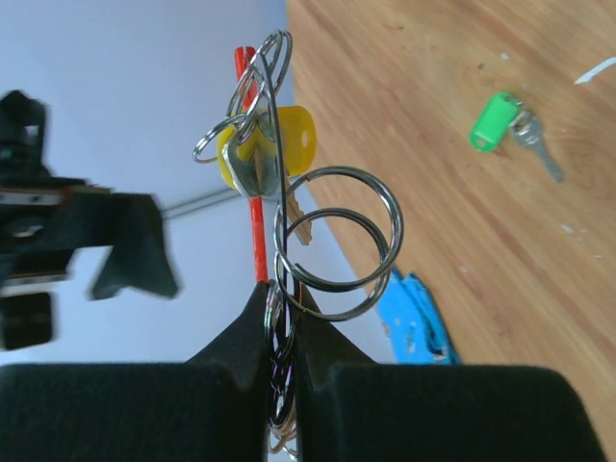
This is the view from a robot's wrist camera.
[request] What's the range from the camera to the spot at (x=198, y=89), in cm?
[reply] roughly 80.4 centimetres
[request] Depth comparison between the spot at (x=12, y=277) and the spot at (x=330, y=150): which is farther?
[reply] the spot at (x=330, y=150)
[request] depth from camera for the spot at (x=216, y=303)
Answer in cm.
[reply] roughly 85.9 centimetres
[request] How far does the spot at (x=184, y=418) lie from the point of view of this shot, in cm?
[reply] roughly 3.1 centimetres
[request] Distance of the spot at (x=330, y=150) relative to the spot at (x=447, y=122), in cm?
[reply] roughly 35.8 centimetres
